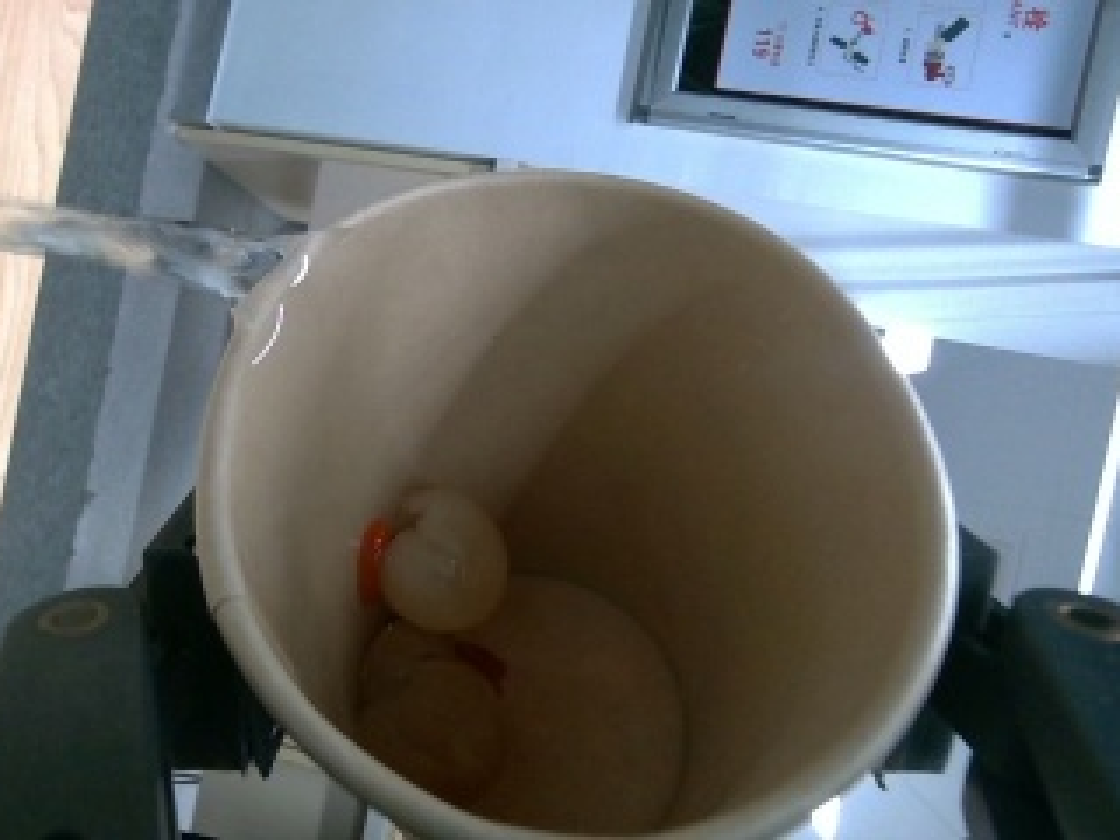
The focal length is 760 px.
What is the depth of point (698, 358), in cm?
11.0
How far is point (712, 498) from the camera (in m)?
0.12
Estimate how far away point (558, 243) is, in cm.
10.5
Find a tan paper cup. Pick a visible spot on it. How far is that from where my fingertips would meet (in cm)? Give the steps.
Where the fingertips would meet: pixel (527, 464), depth ≈ 11.2 cm
Tan paper cup: pixel (547, 341), depth ≈ 12.3 cm
Forward = object depth − fingertip depth = 12.3 − 11.2 = 1.1 cm
Right of the fingertips ≈ 0.4 cm
Down from the fingertips ≈ -1.9 cm
Total distance = √(forward² + right² + down²) = √(1.1² + 0.4² + (-1.9)²) = 2.2 cm
